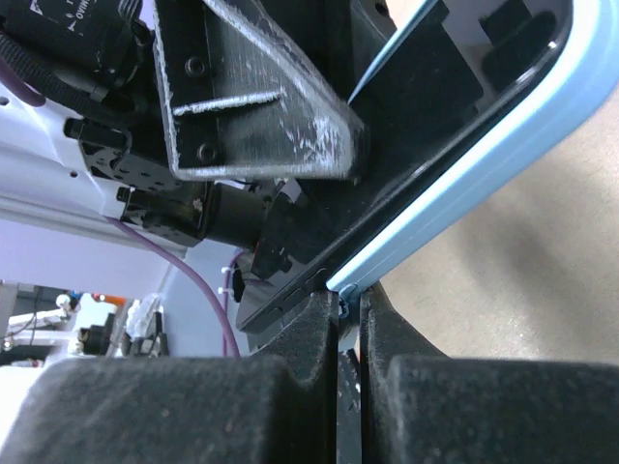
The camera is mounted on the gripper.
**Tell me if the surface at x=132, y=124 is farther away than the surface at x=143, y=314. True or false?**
false

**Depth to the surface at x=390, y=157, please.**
Its depth is about 108 millimetres.

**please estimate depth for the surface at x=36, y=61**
About 209 millimetres.

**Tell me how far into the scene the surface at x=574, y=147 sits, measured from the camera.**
I'd say 185 millimetres.

